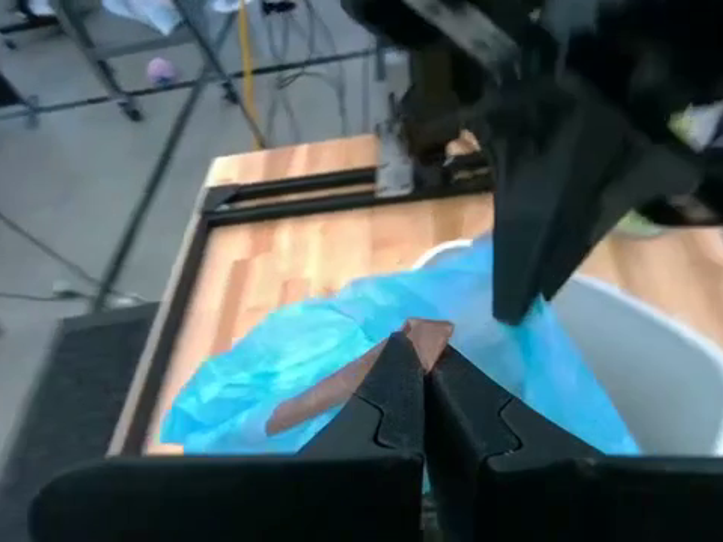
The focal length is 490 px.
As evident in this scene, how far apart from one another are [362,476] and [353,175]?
0.78 meters

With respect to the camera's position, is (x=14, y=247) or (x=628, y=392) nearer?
(x=628, y=392)

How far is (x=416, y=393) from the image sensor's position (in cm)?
7.5

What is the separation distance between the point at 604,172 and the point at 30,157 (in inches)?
126.12

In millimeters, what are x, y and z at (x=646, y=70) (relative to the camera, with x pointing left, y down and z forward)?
(-93, -66, 155)

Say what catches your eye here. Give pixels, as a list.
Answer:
- brown wad [348,383]
- bag [303,369]

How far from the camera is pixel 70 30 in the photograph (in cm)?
228.2

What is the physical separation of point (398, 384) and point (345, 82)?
2584 mm

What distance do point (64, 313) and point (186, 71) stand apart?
1.64 m

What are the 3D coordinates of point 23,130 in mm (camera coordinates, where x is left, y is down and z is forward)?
(1984, -827, 2929)

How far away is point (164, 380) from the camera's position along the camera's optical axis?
2.111 feet

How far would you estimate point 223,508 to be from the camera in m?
0.04

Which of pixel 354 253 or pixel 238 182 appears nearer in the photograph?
pixel 354 253

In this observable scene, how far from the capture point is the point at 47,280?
202.3 centimetres

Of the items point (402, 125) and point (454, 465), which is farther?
point (402, 125)

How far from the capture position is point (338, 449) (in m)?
0.06

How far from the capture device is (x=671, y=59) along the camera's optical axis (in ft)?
0.51

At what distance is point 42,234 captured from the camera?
2231 millimetres
